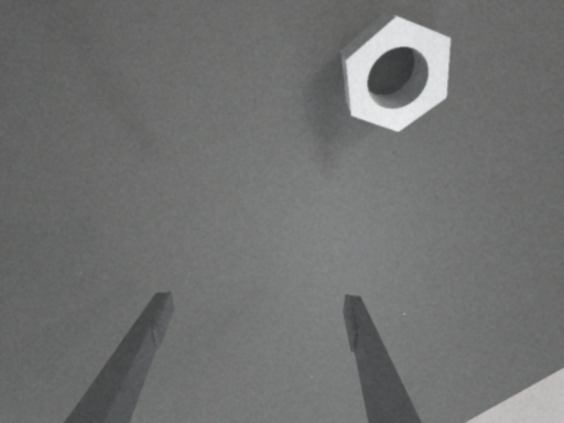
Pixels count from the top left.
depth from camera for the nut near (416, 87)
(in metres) 0.142 meters
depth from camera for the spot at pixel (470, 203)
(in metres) 0.190 meters
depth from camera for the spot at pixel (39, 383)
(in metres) 0.332 meters
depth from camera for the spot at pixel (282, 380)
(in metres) 0.311 meters
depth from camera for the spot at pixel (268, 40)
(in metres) 0.146 meters
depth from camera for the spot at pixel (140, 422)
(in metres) 0.375 meters
